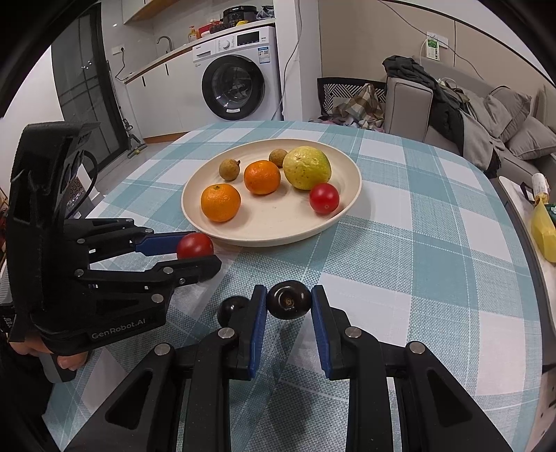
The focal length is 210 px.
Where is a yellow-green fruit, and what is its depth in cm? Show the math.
Position in the image: (308, 168)
Endpoints: (285, 176), (327, 158)
Apparent span = √((327 − 285)² + (176 − 158)²) = 46 px
Physical span ≈ 4.9 cm
Depth = focal length × physical span ÷ apparent span = 210 × 4.9 ÷ 46 = 22.4 cm
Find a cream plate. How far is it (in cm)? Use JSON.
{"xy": [280, 217], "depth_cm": 21.3}
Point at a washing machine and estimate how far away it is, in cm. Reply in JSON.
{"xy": [236, 66], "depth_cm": 102.6}
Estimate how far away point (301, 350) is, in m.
0.128
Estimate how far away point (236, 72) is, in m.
1.123
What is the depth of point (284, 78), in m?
1.153
